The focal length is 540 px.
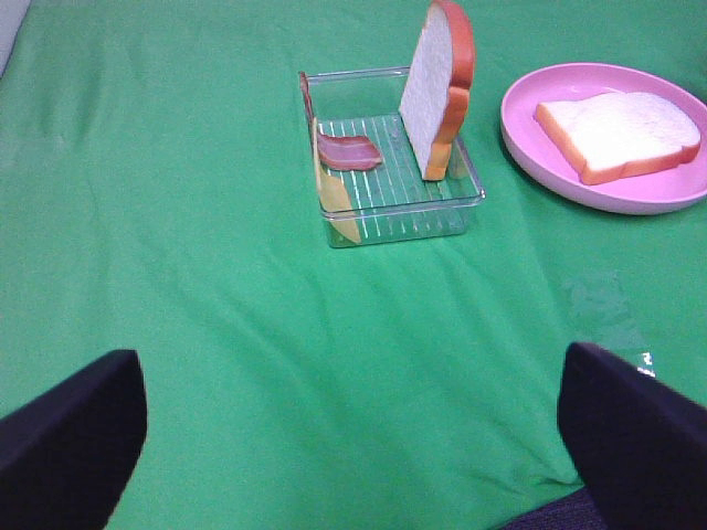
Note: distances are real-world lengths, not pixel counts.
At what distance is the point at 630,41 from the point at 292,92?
42.2 centimetres

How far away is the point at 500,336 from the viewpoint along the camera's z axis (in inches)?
16.16

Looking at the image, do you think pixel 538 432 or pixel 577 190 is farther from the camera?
pixel 577 190

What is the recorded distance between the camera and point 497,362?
0.40 metres

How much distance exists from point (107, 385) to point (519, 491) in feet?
1.01

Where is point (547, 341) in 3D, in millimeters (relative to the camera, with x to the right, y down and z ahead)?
(146, 75, 407)

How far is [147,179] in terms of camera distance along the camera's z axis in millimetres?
515

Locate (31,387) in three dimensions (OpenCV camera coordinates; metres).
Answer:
(-0.222, 0.102, 0.383)

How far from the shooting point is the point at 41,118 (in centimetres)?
57.1

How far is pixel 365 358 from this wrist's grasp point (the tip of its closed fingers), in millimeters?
282

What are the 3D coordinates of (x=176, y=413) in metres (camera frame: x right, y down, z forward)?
(-0.119, 0.117, 0.371)

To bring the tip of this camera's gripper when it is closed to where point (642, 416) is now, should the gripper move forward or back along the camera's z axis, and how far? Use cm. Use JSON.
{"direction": "back", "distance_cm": 2.9}

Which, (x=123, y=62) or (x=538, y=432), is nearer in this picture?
(x=538, y=432)

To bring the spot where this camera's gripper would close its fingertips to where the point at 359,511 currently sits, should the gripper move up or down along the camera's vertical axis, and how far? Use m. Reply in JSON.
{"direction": "down", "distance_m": 0.132}

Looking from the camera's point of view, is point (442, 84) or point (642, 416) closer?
point (642, 416)

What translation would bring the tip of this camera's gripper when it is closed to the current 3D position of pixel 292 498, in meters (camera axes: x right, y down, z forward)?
(-0.036, 0.127, 0.217)

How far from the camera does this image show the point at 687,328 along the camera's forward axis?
1.364ft

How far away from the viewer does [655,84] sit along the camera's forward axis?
0.57 metres

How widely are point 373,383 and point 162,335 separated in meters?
0.16

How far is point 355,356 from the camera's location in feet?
1.31

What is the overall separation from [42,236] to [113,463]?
427 mm

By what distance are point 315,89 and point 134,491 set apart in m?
0.39

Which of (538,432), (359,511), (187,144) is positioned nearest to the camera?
(359,511)

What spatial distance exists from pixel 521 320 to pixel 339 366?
144 mm

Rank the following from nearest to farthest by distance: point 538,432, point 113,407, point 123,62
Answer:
point 113,407
point 538,432
point 123,62

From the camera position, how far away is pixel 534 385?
15.14 inches

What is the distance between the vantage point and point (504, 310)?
0.42 meters
